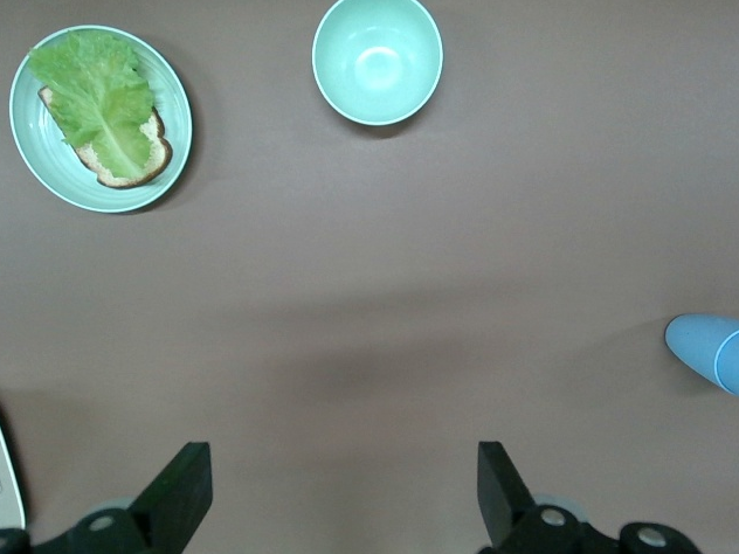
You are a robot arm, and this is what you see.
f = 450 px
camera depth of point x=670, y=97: 519mm.
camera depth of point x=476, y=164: 532mm.
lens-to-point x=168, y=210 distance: 543mm.
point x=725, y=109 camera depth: 521mm.
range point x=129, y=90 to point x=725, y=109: 675mm.
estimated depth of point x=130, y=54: 488mm.
